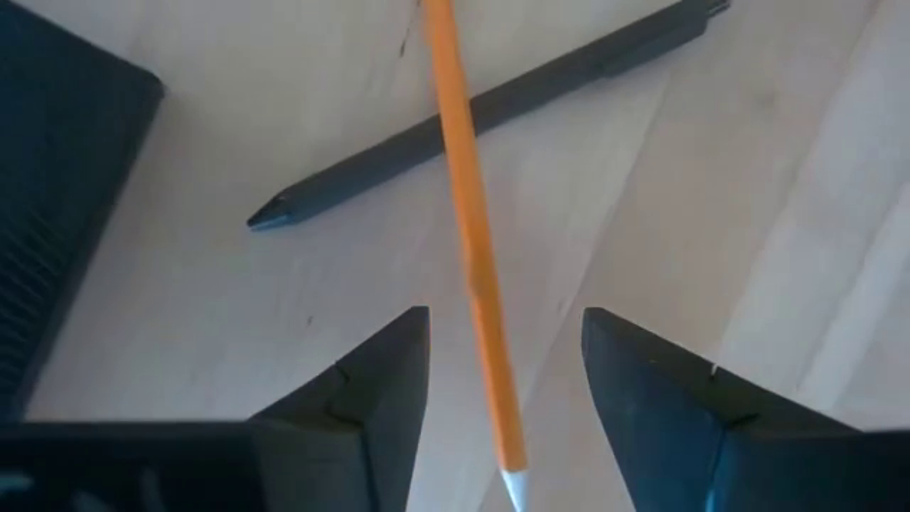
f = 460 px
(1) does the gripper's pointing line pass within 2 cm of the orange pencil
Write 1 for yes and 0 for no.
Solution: 0
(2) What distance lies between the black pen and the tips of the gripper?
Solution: 10.0 cm
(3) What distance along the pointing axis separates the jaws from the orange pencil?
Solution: 3.5 cm
